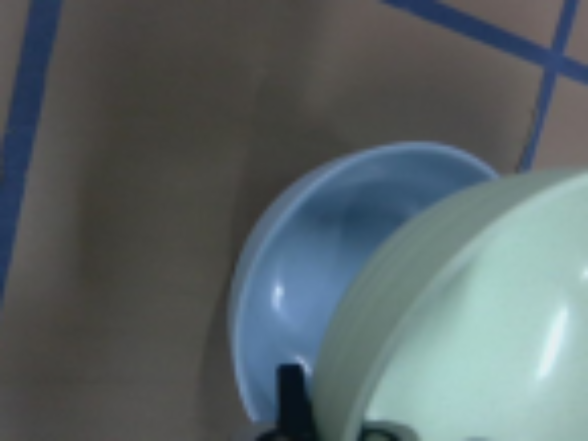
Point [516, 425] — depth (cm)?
17.0
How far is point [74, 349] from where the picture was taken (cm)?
21.4
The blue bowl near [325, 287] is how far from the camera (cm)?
24.1
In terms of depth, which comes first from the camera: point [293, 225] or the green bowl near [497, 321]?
green bowl near [497, 321]
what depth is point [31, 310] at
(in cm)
20.4
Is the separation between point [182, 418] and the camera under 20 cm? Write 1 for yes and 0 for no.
0
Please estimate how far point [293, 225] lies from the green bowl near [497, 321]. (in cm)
9.0
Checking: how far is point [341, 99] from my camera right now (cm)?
23.9
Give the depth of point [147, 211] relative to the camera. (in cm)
21.4
